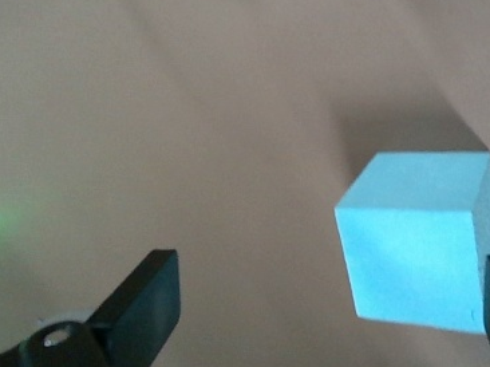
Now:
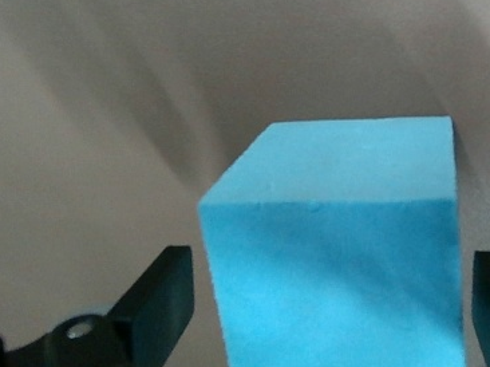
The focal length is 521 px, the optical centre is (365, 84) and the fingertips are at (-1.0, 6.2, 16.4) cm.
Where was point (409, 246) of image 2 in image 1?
[448, 240]
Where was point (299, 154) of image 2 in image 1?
[391, 178]
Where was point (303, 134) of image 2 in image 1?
[396, 162]
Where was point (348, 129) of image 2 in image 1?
[424, 160]
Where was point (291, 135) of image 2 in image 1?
[389, 163]
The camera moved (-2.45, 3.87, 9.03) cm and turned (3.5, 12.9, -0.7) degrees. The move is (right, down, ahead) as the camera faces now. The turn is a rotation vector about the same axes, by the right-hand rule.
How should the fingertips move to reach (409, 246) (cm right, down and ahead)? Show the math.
Same point in image 1: (448, 240)
Lens distortion: small
With the camera's turn undone = (448, 240) rotated by (-3.5, -12.9, 0.7) degrees = (328, 274)
Parallax in x = 328 − 409 = -81 px
Pixels from centre = 328 − 365 = -37 px
Depth = (focal length × move right − pixels from centre × move ahead) / parallax = (521 × (-2.45) − (-37) × 9.03) / (-81) = (-1276.45 − (-334.11)) / (-81) = -942.34 / (-81) = 11.6 cm
Right of the camera = (x − centre x) × depth / focal length = (409 − 365) × 11.6 / 521 = 1.0 cm
Down from the camera = (y − centre y) × depth / focal length = (246 − 84) × 11.6 / 521 = 3.6 cm
Offset = (right, down, depth) − fingertips = (1.0, 3.6, 11.6) − (-1.0, 6.2, 16.4) = (2.0, -2.6, -4.8) cm
Would closing now pinch that exact spot? no
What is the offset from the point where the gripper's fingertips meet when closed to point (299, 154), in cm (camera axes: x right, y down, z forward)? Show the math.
Same point in image 1: (391, 178)
Lens distortion: small
With the camera's turn undone = (391, 178) rotated by (-3.5, -12.9, 0.7) degrees = (271, 213)
Parallax in y = 213 − 154 = 59 px
Pixels from centre = 213 − 84 = 129 px
Depth = (focal length × move down − pixels from centre × move ahead) / parallax = (521 × 3.87 − 129 × 9.03) / 59 = (2016.27 − 1164.87) / 59 = 851.4 / 59 = 14.4 cm
Right of the camera = (x − centre x) × depth / focal length = (299 − 365) × 14.4 / 521 = -1.8 cm
Down from the camera = (y − centre y) × depth / focal length = (154 − 84) × 14.4 / 521 = 1.9 cm
Offset = (right, down, depth) − fingertips = (-1.8, 1.9, 14.4) − (-1.0, 6.2, 16.4) = (-0.8, -4.3, -2.0) cm
Would closing now pinch that exact spot? no
